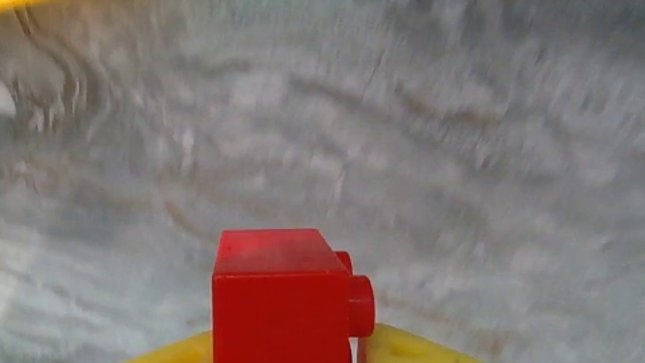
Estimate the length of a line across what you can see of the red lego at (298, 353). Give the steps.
Physical span ≈ 1.9 cm
Edges: (213, 353), (350, 353)
Span in the image = 350 − 213 = 137 px
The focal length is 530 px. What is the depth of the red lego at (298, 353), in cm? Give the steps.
Distance from the camera = focal length × physical span ÷ span in the image = 530 × 1.9 ÷ 137 = 7.4 cm
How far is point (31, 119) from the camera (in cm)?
24.4
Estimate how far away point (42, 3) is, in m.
0.250
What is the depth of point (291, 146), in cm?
20.7
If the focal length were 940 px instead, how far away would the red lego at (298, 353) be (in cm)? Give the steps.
Distance from the camera = focal length × physical span ÷ span in the image = 940 × 1.9 ÷ 137 = 13.0 cm
